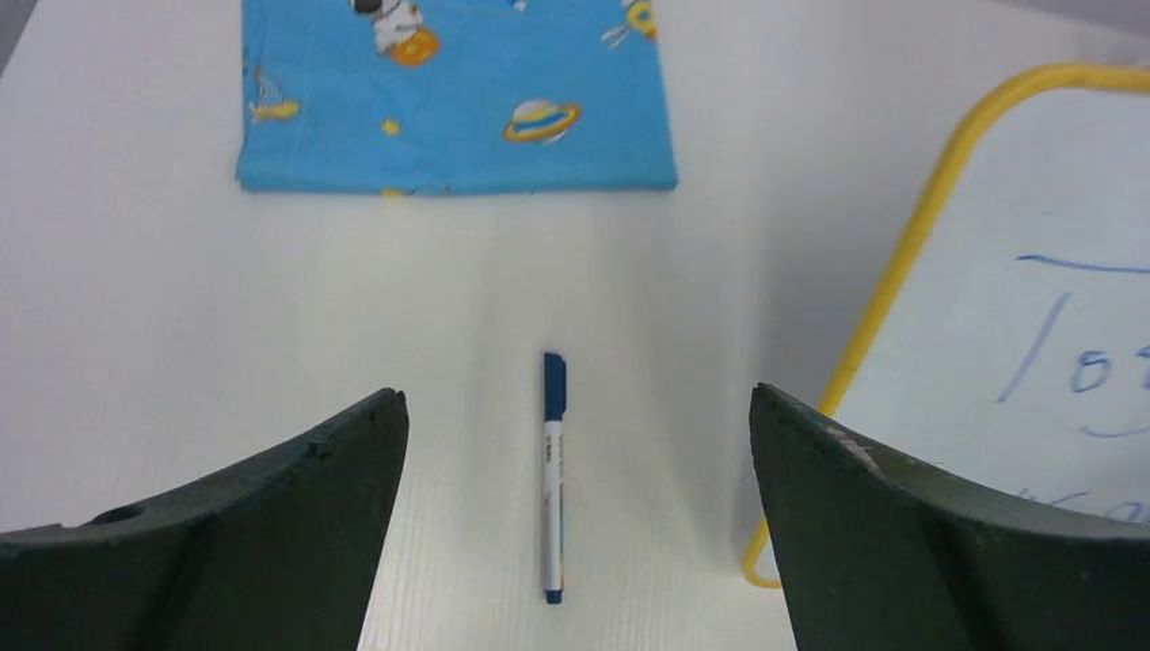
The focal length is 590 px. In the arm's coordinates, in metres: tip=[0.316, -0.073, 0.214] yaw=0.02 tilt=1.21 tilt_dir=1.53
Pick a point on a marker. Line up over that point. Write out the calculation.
Marker: pixel (552, 362)
Where the gripper would land: (522, 469)
Error right in the picture ≈ 0.016 m
Error up in the picture ≈ 0.063 m
Picture right, in the arm's axes = (cos(yaw), sin(yaw)) = (cos(0.02), sin(0.02)) = (1.000, 0.020)
Picture up, in the arm's axes = (-sin(yaw), cos(yaw)) = (-0.020, 1.000)
Move = error right × picture right + error up × picture up = 0.016 × (1.000, 0.020) + 0.063 × (-0.020, 1.000) = (0.015, 0.063) m
New position = tip + move = (0.316, -0.073) + (0.015, 0.063) = (0.331, -0.010) m
Length of the move = √(0.015² + 0.063²) = 0.065 m
Lined up to begin with (within 0.02 m)? 0.065 ≥ 0.02, so no
